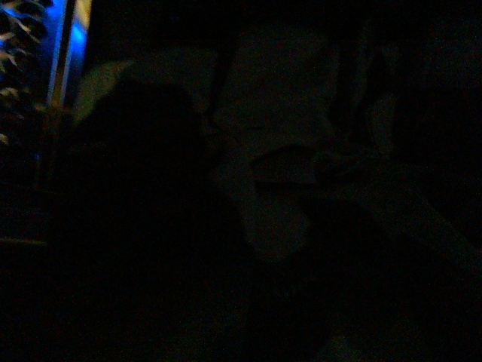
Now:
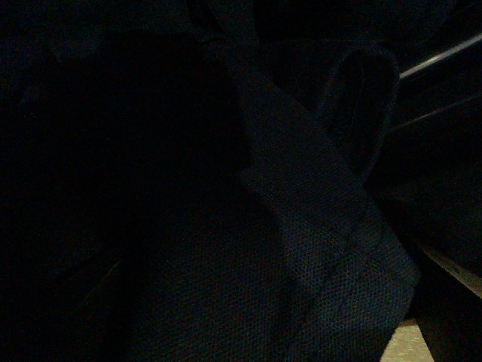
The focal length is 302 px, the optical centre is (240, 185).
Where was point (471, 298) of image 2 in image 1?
on the gripper
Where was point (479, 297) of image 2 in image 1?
on the gripper
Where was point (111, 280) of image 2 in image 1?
on the gripper
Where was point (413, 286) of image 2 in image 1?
on the gripper
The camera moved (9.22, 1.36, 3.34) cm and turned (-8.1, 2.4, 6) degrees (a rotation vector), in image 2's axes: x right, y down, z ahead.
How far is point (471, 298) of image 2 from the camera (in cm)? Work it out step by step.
In image 1: it moves with the camera, so can't triangulate
Estimated depth ≈ 7.0 cm
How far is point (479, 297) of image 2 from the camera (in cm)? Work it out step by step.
In image 1: it moves with the camera, so can't triangulate
Estimated depth ≈ 6.9 cm
